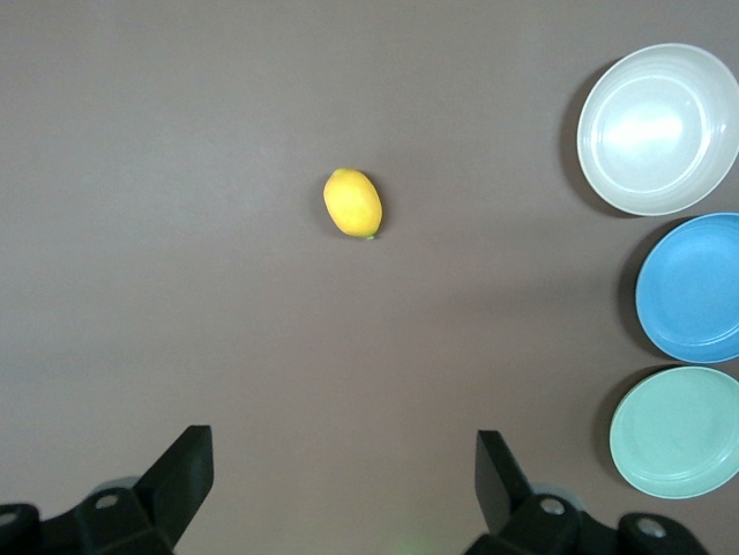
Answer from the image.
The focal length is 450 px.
[request] right or left: where does the small oval bright yellow lemon @ [350, 193] have to go to get to the plate @ [658, 127]?
[reply] Right.
[request] Does the small oval bright yellow lemon @ [350, 193] measure more than 0.96 inches in width? (yes/no)
[reply] Yes.
